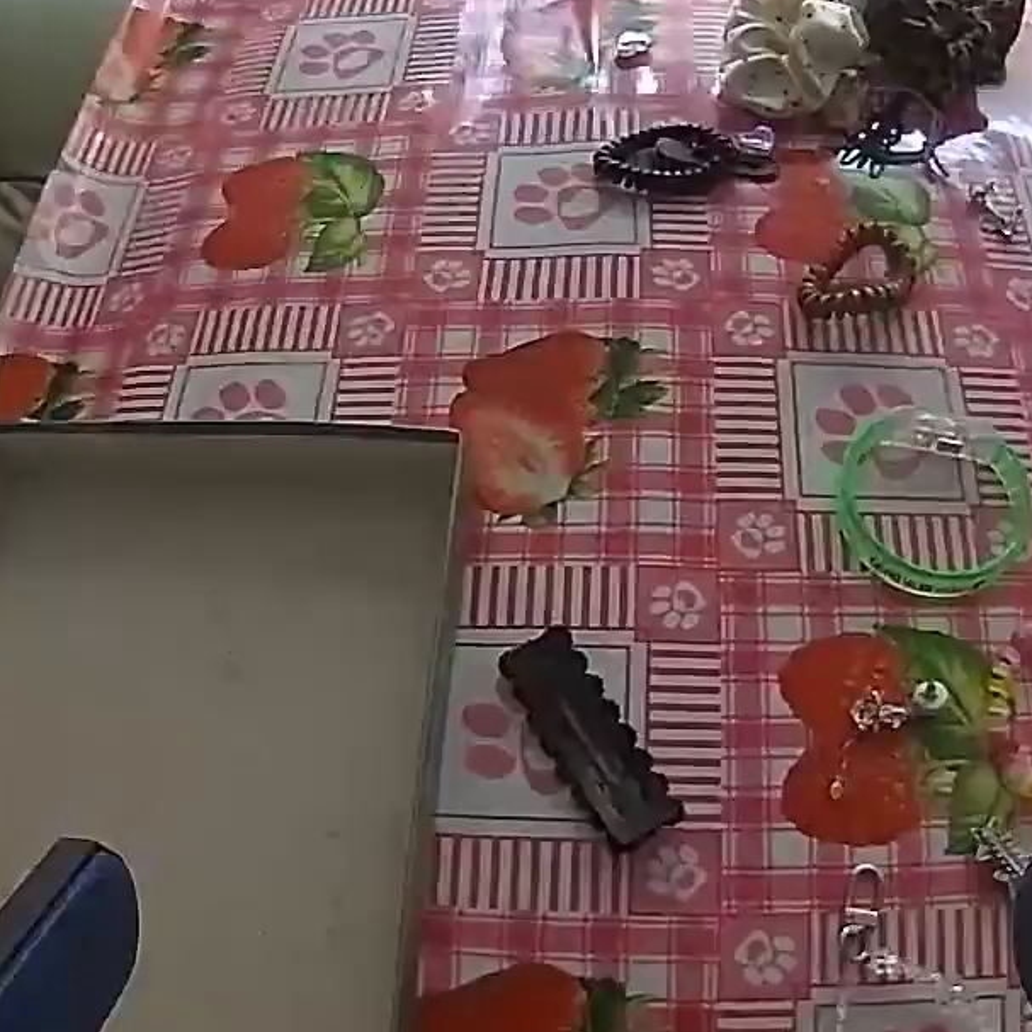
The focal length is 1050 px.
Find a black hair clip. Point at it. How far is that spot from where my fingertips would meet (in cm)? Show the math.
Where the fingertips would meet: pixel (566, 820), depth ≈ 13.1 cm
Black hair clip: pixel (580, 725), depth ≈ 34.9 cm
Ahead = object depth − fingertip depth = 34.9 − 13.1 = 21.8 cm
Right of the fingertips ≈ 0.4 cm
Down from the fingertips ≈ 2.5 cm
Total distance = √(ahead² + right² + down²) = √(21.8² + 0.4² + 2.5²) = 21.9 cm
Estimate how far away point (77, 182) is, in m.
0.480
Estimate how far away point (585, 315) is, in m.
0.430
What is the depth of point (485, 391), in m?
0.416
